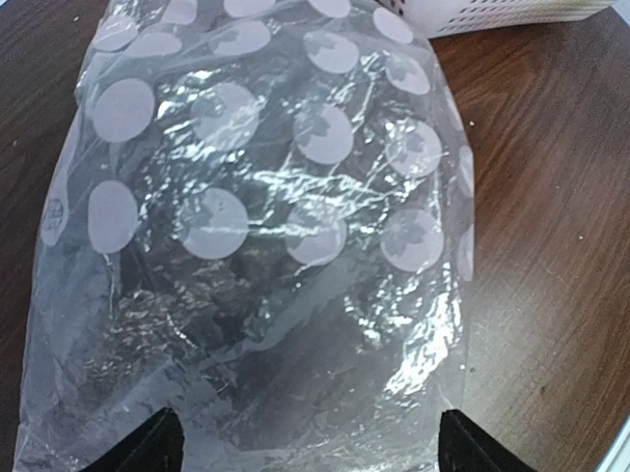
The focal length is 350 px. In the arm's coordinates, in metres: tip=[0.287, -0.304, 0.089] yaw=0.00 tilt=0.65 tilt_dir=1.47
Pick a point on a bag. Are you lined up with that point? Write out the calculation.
Bag: pixel (254, 266)
Where the gripper would land if lowered vertically: (297, 386)
Error right in the image ≈ -0.019 m
Error up in the image ≈ 0.054 m
Image right, in the arm's axes = (cos(yaw), sin(yaw)) = (cos(0.00), sin(0.00)) = (1.000, 0.000)
Image up, in the arm's axes = (-sin(yaw), cos(yaw)) = (0.000, 1.000)
Move = error right · image right + error up · image up = -0.019 · (1.000, 0.000) + 0.054 · (0.000, 1.000) = (-0.019, 0.054) m
New position = tip + move = (0.287, -0.304) + (-0.019, 0.054) = (0.268, -0.250) m
Distance to move = √((-0.019)² + 0.054²) = 0.057 m
Lined up (within 0.02 m)? 0.057 ≥ 0.02, so no
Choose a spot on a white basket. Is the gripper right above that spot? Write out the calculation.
White basket: pixel (439, 12)
Where the gripper would land if lowered vertically: (297, 386)
Error right in the image ≈ 0.088 m
Error up in the image ≈ 0.227 m
Image right, in the arm's axes = (cos(yaw), sin(yaw)) = (cos(0.00), sin(0.00)) = (1.000, 0.000)
Image up, in the arm's axes = (-sin(yaw), cos(yaw)) = (0.000, 1.000)
Move = error right · image right + error up · image up = 0.088 · (1.000, 0.000) + 0.227 · (0.000, 1.000) = (0.088, 0.227) m
New position = tip + move = (0.287, -0.304) + (0.088, 0.227) = (0.375, -0.077) m
Distance to move = √(0.088² + 0.227²) = 0.243 m
Lined up (within 0.02 m)? 0.243 ≥ 0.02, so no
